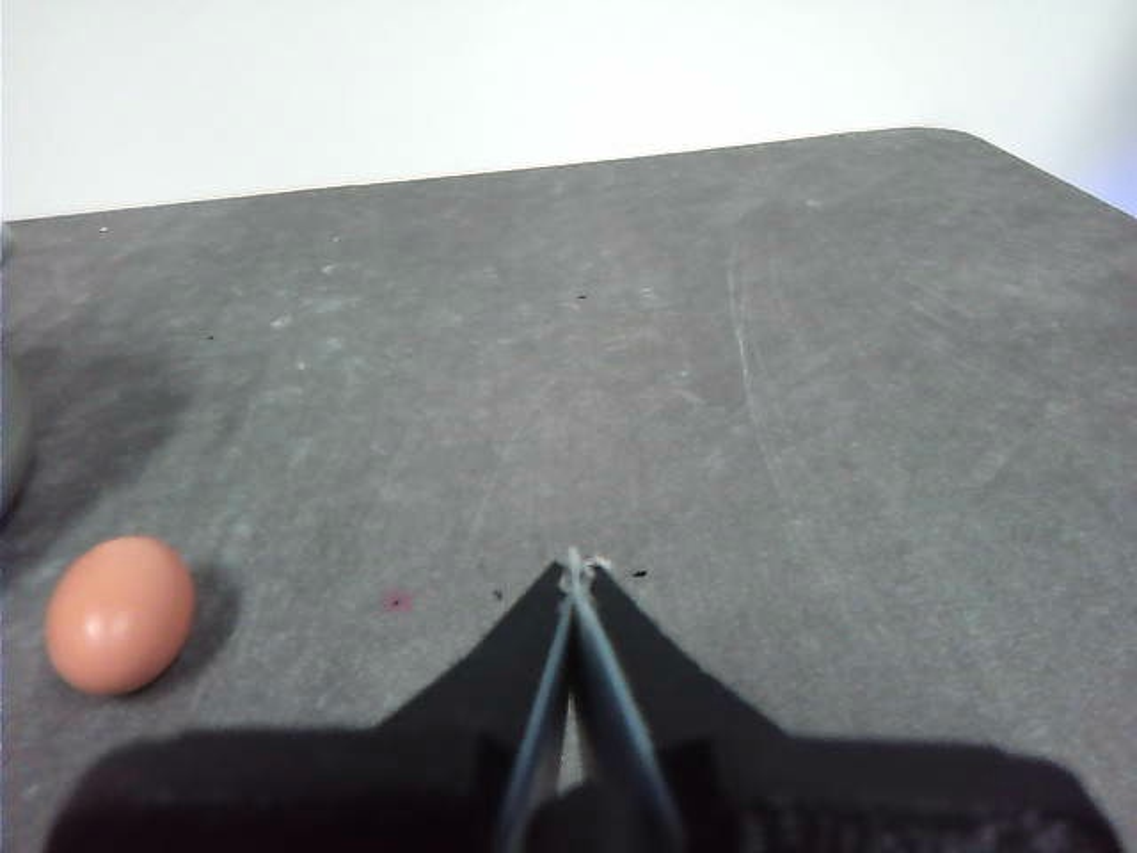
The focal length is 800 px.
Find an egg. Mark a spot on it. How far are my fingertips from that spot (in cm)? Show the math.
Where the fingertips would meet: pixel (582, 578), depth: about 13.4 cm
Egg: pixel (121, 612), depth: about 25.2 cm
Forward = object depth - fingertip depth = 25.2 - 13.4 = 11.8 cm
Right of the fingertips: about -14.4 cm
Down from the fingertips: about 3.3 cm
Straight-line distance = sqrt(forward^2 + right^2 + down^2) = sqrt(11.8^2 + (-14.4)^2 + 3.3^2) = 18.9 cm
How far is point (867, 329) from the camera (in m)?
0.432
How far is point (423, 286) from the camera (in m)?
0.521
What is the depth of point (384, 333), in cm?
46.8
